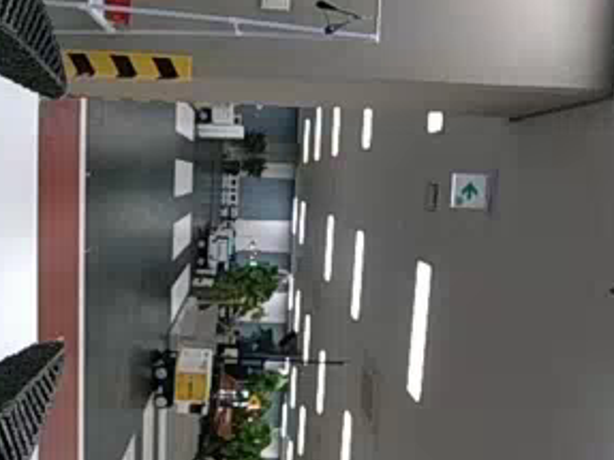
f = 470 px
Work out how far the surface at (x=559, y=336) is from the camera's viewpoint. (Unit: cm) Approximately 255.0 cm
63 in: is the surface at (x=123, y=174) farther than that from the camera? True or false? True
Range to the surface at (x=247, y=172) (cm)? Approximately 1195.8 cm
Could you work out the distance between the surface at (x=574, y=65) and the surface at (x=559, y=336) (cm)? Approximately 134.1 cm
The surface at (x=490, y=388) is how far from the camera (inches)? Approximately 125.6 in
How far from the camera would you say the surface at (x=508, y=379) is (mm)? Approximately 3008 mm
